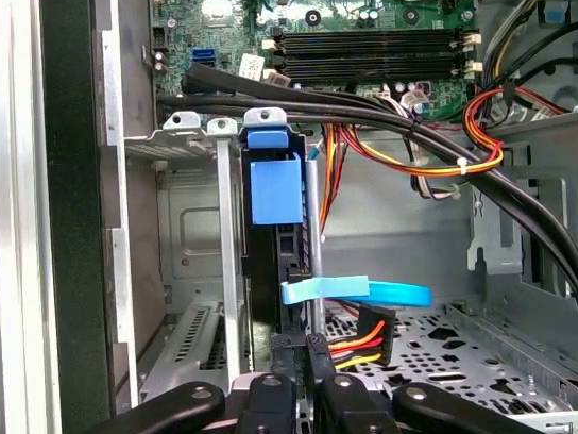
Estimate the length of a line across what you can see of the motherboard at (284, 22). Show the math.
Actual size ≈ 24.5 cm
Edge pixels: (152, 22), (475, 22)
Size in the image = 475 - 152 = 323 px
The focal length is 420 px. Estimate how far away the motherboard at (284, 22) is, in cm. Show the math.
Depth = focal length · actual size / size in the image = 420 · 24.5 / 323 = 31.9 cm
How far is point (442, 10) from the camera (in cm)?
31.8
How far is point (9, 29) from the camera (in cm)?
32.2
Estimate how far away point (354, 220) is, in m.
0.34
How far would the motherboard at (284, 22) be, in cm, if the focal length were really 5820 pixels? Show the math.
Depth = focal length · actual size / size in the image = 5820 · 24.5 / 323 = 441.5 cm
